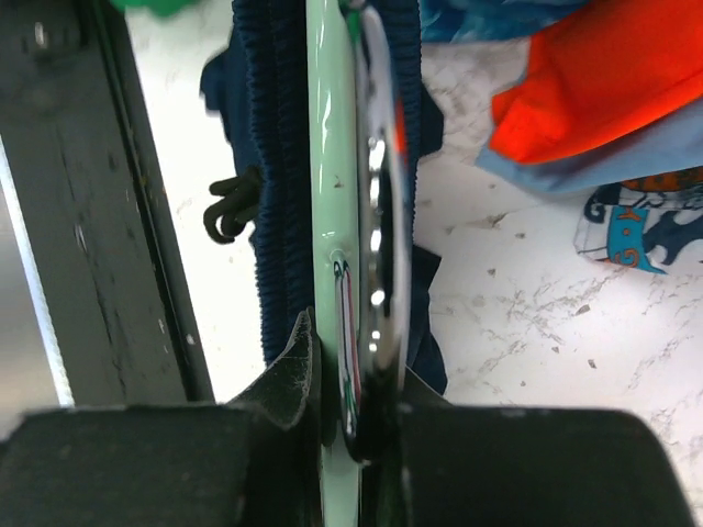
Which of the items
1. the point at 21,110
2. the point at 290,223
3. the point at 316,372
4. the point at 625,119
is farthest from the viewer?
the point at 21,110

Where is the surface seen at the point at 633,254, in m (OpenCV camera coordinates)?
(0.256, -0.009, 0.384)

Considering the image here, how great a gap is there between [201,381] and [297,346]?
0.370 metres

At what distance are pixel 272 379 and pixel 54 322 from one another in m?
0.440

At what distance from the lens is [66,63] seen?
16.18 inches

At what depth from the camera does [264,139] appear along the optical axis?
0.481 ft

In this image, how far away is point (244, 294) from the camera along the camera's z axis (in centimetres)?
42.9

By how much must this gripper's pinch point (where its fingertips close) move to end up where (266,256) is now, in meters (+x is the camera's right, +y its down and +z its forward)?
(-0.028, -0.024, 0.007)

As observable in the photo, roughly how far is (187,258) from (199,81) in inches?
6.83

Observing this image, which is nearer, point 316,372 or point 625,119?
point 316,372

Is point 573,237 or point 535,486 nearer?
point 535,486

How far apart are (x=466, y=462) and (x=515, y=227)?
42.5cm

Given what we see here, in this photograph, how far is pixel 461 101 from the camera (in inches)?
16.38

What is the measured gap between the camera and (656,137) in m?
0.280

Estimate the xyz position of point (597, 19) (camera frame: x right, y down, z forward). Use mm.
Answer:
(171, -170, 294)

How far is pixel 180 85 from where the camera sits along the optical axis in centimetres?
41.7

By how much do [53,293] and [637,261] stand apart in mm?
556

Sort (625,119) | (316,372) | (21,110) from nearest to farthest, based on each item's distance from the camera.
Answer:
(316,372) → (625,119) → (21,110)

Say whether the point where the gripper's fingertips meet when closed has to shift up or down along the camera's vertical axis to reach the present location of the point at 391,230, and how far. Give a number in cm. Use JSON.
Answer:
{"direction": "up", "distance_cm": 2.6}

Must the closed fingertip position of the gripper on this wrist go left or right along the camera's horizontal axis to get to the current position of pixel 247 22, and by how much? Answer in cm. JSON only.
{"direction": "left", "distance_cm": 3.0}

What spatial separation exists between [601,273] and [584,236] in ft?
0.145

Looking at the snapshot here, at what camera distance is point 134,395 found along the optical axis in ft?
1.417

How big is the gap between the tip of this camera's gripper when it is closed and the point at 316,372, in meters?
0.055

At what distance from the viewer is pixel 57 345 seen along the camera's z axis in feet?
1.406

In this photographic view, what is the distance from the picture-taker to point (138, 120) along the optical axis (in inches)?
16.56

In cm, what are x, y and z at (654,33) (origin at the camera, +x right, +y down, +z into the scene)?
(17.4, -13.2, 24.3)
